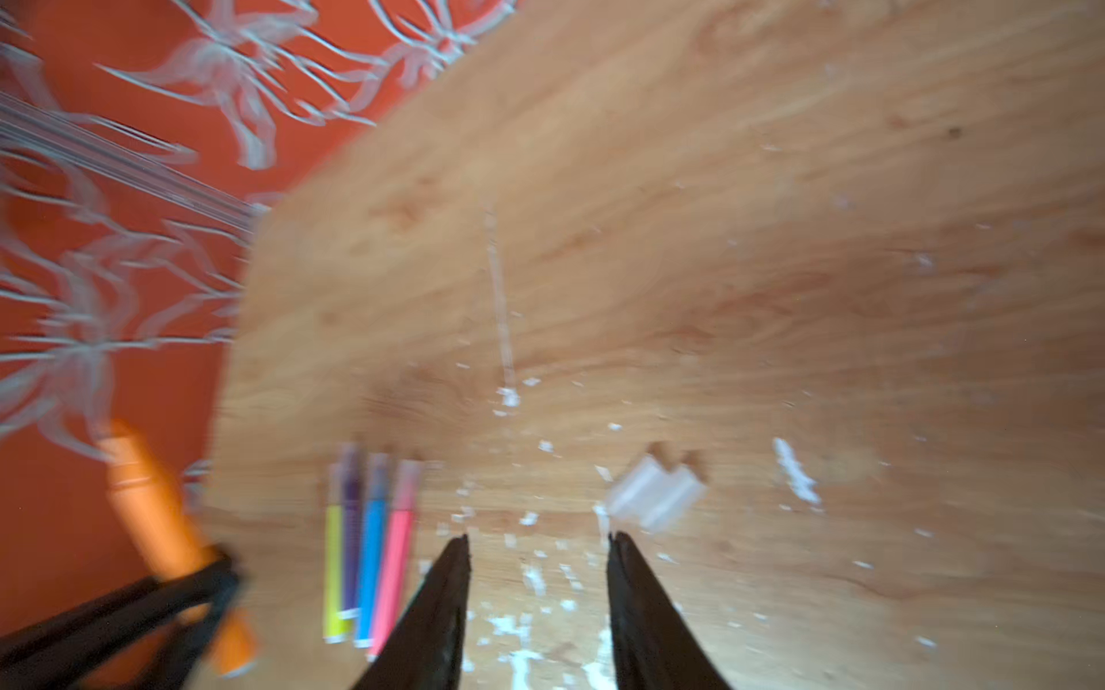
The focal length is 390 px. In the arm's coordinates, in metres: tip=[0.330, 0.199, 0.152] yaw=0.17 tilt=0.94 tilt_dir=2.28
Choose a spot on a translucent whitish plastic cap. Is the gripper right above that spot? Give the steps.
Translucent whitish plastic cap: at (650, 494)
Where the gripper would land: (686, 504)
Error right in the image ≈ -0.019 m
Error up in the image ≈ 0.004 m
Image right, in the arm's axes = (cos(yaw), sin(yaw)) = (cos(0.17), sin(0.17)) = (0.986, 0.169)
Image up, in the arm's axes = (-sin(yaw), cos(yaw)) = (-0.169, 0.986)
Move = error right × image right + error up × image up = -0.019 × (0.986, 0.169) + 0.004 × (-0.169, 0.986) = (-0.019, 0.001) m
New position = tip + move = (0.330, 0.199) + (-0.019, 0.001) = (0.311, 0.200) m
Distance to move = √((-0.019)² + 0.001²) = 0.019 m
Lined up (within 0.02 m)? 0.019 < 0.02, so yes
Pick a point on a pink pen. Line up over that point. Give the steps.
Pink pen: at (393, 568)
Where the gripper would land: (686, 504)
Error right in the image ≈ -0.221 m
Error up in the image ≈ -0.052 m
Image right, in the arm's axes = (cos(yaw), sin(yaw)) = (cos(0.17), sin(0.17)) = (0.986, 0.169)
Image up, in the arm's axes = (-sin(yaw), cos(yaw)) = (-0.169, 0.986)
Move = error right × image right + error up × image up = -0.221 × (0.986, 0.169) + (-0.052) × (-0.169, 0.986) = (-0.209, -0.089) m
New position = tip + move = (0.330, 0.199) + (-0.209, -0.089) = (0.121, 0.110) m
Distance to move = √((-0.209)² + (-0.089)²) = 0.227 m
Lined up before the move (within 0.02 m)? 0.227 ≥ 0.02, so no
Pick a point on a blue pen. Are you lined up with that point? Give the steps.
Blue pen: at (377, 461)
Where the gripper would land: (686, 504)
Error right in the image ≈ -0.255 m
Error up in the image ≈ 0.021 m
Image right, in the arm's axes = (cos(yaw), sin(yaw)) = (cos(0.17), sin(0.17)) = (0.986, 0.169)
Image up, in the arm's axes = (-sin(yaw), cos(yaw)) = (-0.169, 0.986)
Move = error right × image right + error up × image up = -0.255 × (0.986, 0.169) + 0.021 × (-0.169, 0.986) = (-0.255, -0.022) m
New position = tip + move = (0.330, 0.199) + (-0.255, -0.022) = (0.075, 0.177) m
Distance to move = √((-0.255)² + (-0.022)²) = 0.256 m
Lined up (within 0.02 m)? 0.256 ≥ 0.02, so no
